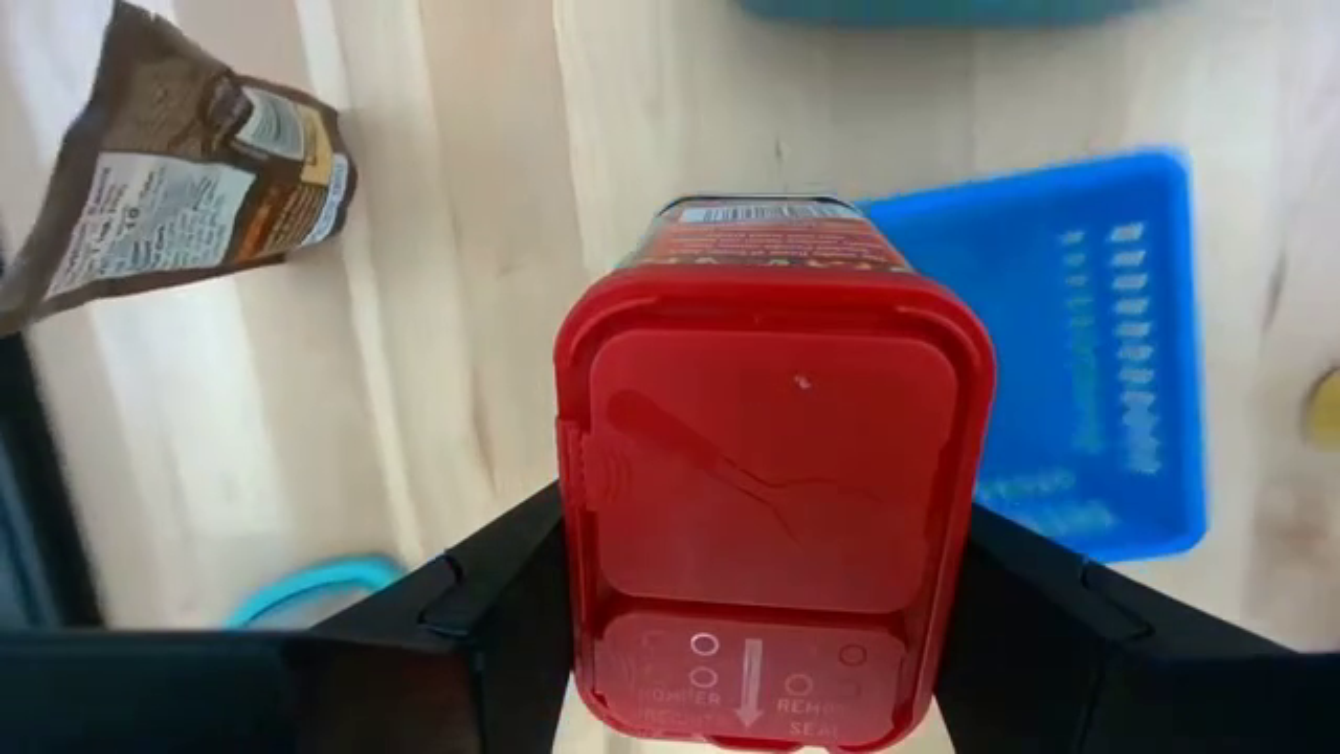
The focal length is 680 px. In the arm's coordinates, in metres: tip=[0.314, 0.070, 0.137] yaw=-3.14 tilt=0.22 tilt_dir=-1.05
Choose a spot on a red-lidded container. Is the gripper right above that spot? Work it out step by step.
Red-lidded container: at (773, 533)
Spot straight below the gripper: (739, 501)
Gap right in the image ≈ 0.005 m
Gap up in the image ≈ 0.007 m (measured in the arm's xy plane; from this camera angle, the point appears below the landing spot)
Image right, in the arm's axes = (cos(yaw), sin(yaw)) = (cos(-3.14), sin(-3.14)) = (-1.000, -0.002)
Image up, in the arm's axes = (-sin(yaw), cos(yaw)) = (0.002, -1.000)
Move = gap right × image right + gap up × image up = 0.005 × (-1.000, -0.002) + 0.007 × (0.002, -1.000) = (-0.005, -0.007) m
Target = tip + move = (0.314, 0.070) + (-0.005, -0.007) = (0.309, 0.063) m
Distance to move = √((-0.005)² + (-0.007)²) = 0.009 m
Lined up (within 0.02 m)? 0.009 < 0.02, so yes
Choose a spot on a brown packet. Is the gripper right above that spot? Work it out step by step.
Brown packet: at (179, 164)
Spot straight below the gripper: (739, 501)
Gap right in the image ≈ -0.153 m
Gap up in the image ≈ 0.066 m
Image right, in the arm's axes = (cos(yaw), sin(yaw)) = (cos(-3.14), sin(-3.14)) = (-1.000, -0.002)
Image up, in the arm's axes = (-sin(yaw), cos(yaw)) = (0.002, -1.000)
Move = gap right × image right + gap up × image up = -0.153 × (-1.000, -0.002) + 0.066 × (0.002, -1.000) = (0.153, -0.066) m
Target = tip + move = (0.314, 0.070) + (0.153, -0.066) = (0.467, 0.004) m
Distance to move = √(0.153² + (-0.066)²) = 0.167 m
Lined up (within 0.02 m)? 0.167 ≥ 0.02, so no
